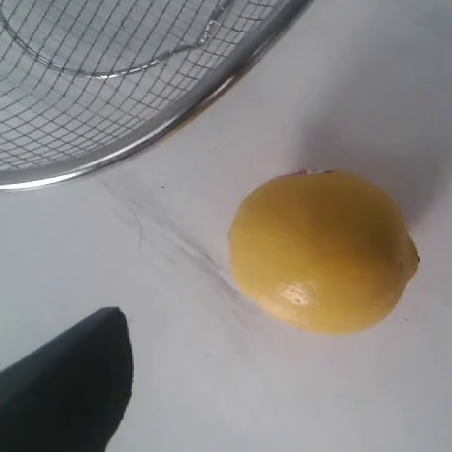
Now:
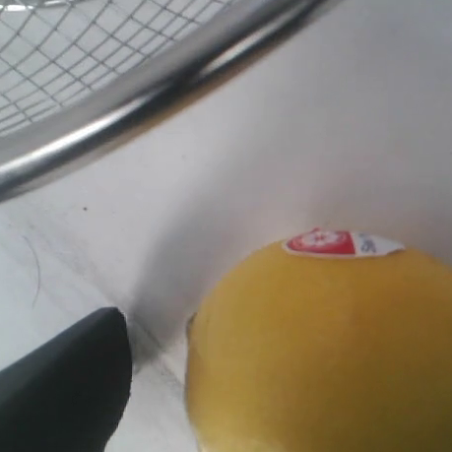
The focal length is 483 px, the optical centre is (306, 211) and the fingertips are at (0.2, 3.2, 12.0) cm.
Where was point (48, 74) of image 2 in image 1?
[138, 109]
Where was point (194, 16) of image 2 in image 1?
[211, 65]
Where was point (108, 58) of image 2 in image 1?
[169, 96]
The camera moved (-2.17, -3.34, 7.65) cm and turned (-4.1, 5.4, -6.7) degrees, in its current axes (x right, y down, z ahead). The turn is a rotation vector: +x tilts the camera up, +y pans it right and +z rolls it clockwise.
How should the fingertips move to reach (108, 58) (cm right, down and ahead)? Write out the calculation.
Same point in image 1: (169, 96)
Lens distortion: small, but the parallax is too slight for a reliable depth
Depth by eye ≈ 12.8 cm
Right of the camera = (x - centre x) × depth / focal length = (108 - 306) × 12.8 / 483 = -5.2 cm
Down from the camera = (y - centre y) × depth / focal length = (58 - 211) × 12.8 / 483 = -4.1 cm
Offset = (right, down, depth) - fingertips = (-5.2, -4.1, 12.8) - (0.2, 3.2, 12.0) = (-5.4, -7.3, 0.8) cm
Would the fingertips close on that exact spot? no
